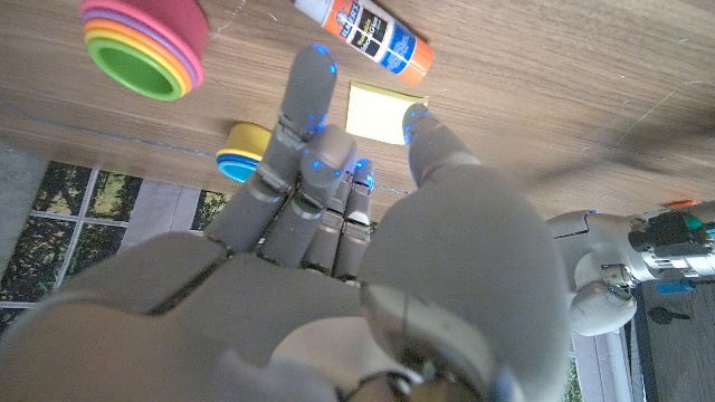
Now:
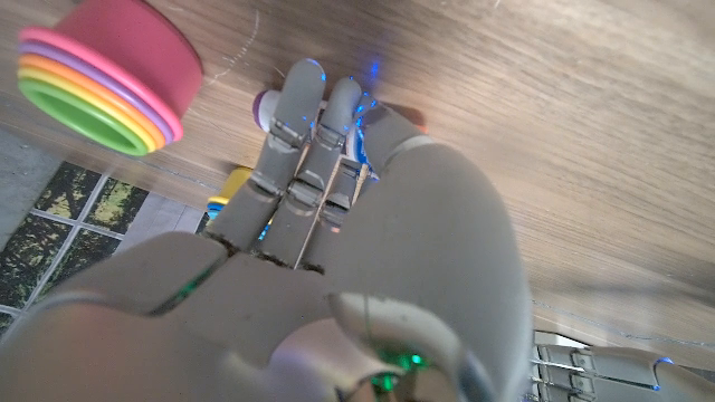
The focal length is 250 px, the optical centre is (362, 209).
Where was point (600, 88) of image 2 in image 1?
out of view
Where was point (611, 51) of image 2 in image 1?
out of view
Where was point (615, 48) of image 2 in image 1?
out of view
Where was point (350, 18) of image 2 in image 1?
out of view
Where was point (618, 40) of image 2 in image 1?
out of view
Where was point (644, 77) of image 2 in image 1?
out of view
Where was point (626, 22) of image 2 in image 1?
out of view
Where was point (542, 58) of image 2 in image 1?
out of view
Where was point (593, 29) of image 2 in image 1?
out of view
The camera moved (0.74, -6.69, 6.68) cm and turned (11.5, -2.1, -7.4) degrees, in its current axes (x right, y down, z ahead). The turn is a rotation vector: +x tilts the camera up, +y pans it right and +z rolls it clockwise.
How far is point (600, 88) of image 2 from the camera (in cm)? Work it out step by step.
In image 1: out of view, so can't triangulate
Depth by eye ≈ 10.2 cm
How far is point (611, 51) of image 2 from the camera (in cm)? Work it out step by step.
In image 1: out of view, so can't triangulate
Depth by eye ≈ 9.2 cm
